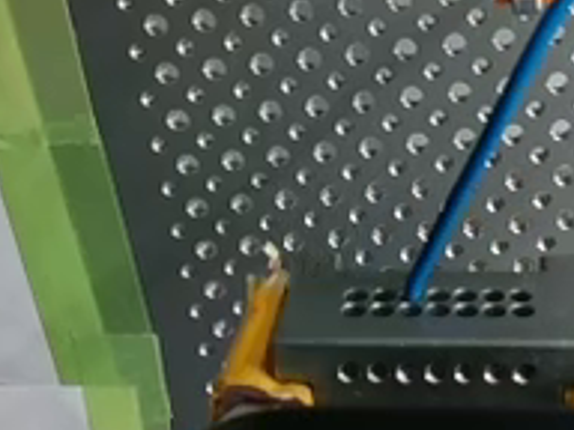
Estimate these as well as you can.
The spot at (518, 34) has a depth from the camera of 34.6 centimetres.
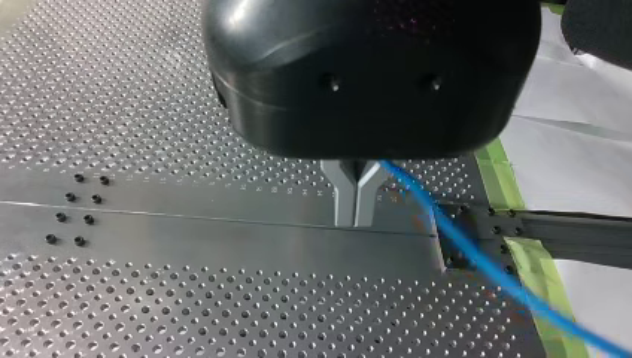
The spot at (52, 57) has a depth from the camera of 69.9 centimetres.
